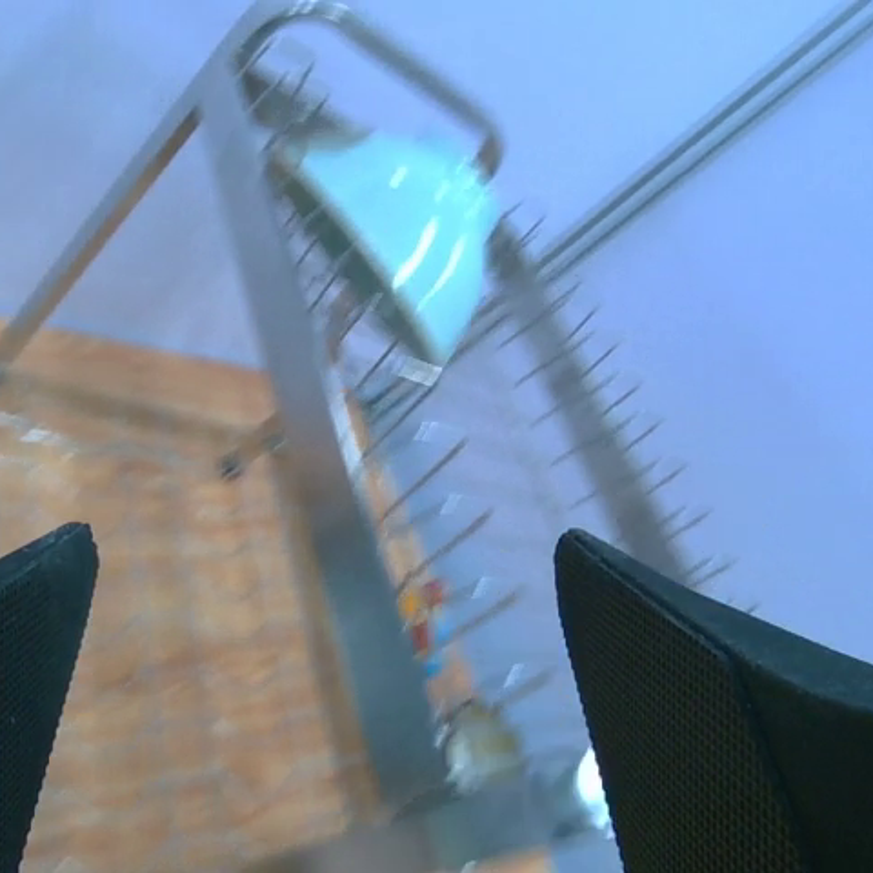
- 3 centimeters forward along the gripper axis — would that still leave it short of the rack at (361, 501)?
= yes
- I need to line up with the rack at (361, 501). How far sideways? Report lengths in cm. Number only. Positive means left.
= -1.2
